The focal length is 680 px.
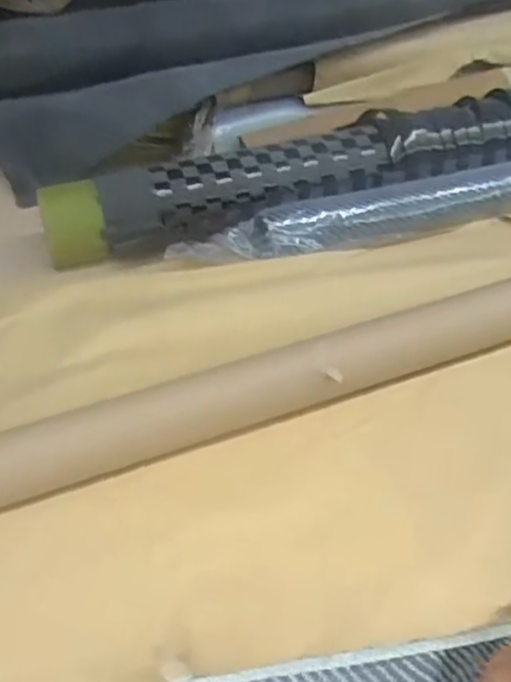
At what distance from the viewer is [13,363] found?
644 millimetres

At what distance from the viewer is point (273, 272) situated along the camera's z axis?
752mm

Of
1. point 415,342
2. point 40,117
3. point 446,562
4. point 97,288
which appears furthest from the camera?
point 40,117

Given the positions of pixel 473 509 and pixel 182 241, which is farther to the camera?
pixel 182 241

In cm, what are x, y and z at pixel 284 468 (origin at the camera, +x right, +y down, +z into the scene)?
(2.3, 10.6, 57.0)

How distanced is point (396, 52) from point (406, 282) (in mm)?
414

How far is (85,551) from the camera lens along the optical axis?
0.506 meters

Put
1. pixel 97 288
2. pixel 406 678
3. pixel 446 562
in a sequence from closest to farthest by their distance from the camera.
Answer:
pixel 406 678, pixel 446 562, pixel 97 288

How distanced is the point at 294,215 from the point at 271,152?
0.286 feet

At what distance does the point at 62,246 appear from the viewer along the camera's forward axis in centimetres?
76.2

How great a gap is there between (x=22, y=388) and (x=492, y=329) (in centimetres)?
45.6

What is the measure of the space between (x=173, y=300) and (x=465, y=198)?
1.301ft

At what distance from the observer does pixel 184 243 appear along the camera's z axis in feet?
2.524

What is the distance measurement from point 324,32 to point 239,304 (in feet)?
1.874

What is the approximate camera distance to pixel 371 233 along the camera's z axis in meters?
0.813

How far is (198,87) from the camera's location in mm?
976

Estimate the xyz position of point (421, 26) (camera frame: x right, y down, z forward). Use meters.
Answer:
(0.239, -0.455, 0.983)

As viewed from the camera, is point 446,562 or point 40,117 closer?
point 446,562

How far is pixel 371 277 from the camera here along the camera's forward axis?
0.748 metres

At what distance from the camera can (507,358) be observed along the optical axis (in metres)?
0.660

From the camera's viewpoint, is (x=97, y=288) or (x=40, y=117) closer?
(x=97, y=288)

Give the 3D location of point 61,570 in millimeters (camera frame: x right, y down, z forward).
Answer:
(-144, 169, 495)

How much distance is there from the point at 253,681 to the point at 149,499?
17.4 centimetres
